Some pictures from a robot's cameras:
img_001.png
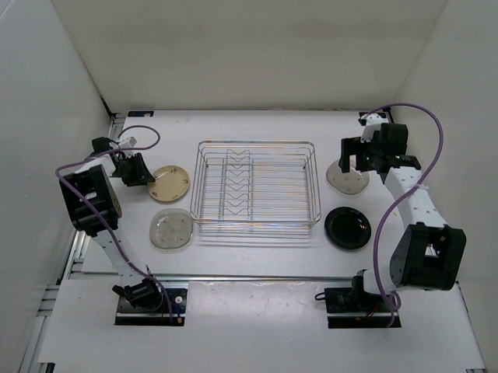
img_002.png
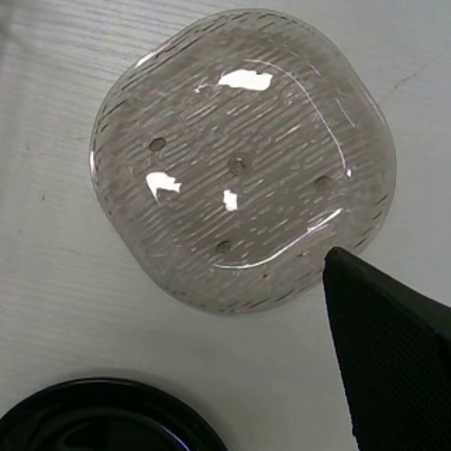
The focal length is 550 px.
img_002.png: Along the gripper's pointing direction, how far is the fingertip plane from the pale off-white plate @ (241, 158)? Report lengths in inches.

4.8

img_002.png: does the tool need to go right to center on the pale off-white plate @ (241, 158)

Yep

